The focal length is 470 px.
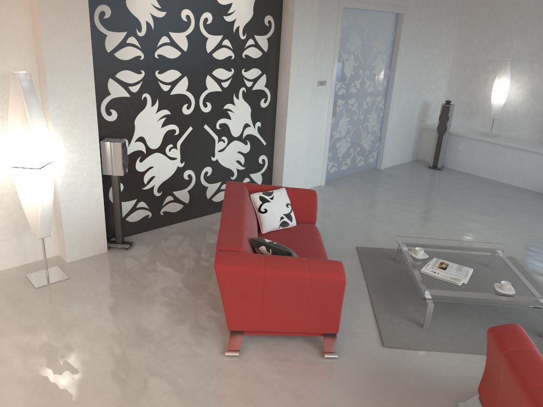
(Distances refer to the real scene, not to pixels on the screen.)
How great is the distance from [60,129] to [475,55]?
23.2ft

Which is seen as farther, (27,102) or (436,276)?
(436,276)

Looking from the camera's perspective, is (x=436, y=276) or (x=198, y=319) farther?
(x=436, y=276)

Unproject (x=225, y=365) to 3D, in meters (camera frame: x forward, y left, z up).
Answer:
(3.27, 0.32, -1.13)

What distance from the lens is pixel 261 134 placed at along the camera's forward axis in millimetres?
5916

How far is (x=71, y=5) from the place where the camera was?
3.80 m

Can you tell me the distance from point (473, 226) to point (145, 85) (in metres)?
4.22

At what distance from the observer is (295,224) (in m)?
4.59

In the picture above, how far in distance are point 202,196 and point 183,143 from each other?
717mm

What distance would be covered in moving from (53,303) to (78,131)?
1495mm

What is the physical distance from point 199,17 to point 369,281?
3157 mm

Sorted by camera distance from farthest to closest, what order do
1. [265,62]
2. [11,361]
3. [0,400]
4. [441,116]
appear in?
[441,116] → [265,62] → [11,361] → [0,400]

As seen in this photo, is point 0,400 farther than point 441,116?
No

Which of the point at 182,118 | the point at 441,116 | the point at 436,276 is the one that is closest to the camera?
the point at 436,276

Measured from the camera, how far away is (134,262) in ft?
14.9

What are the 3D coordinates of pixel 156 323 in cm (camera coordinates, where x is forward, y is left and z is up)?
(367, 90, -93)

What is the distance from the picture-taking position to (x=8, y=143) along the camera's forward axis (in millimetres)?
3984

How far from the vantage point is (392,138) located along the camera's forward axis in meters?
7.98

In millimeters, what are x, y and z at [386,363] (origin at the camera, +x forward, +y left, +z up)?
(3382, -826, -1154)

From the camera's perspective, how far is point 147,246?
4875 millimetres

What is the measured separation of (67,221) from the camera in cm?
434

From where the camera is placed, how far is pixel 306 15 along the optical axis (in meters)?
5.54

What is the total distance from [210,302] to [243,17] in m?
3.15
